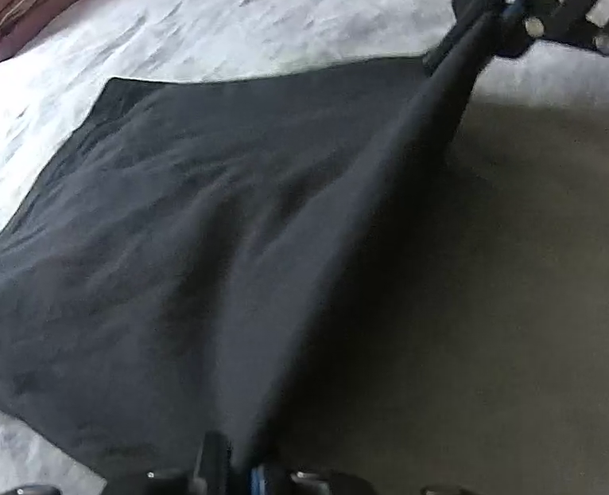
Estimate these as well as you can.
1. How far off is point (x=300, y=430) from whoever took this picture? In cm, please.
approximately 17.8 cm
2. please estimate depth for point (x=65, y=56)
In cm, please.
approximately 68.5 cm
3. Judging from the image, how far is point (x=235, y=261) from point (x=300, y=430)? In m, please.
approximately 0.082 m
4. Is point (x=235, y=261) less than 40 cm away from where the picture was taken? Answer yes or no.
yes
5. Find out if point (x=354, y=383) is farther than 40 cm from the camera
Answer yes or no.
no
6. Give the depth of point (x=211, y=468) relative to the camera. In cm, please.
approximately 11.8 cm
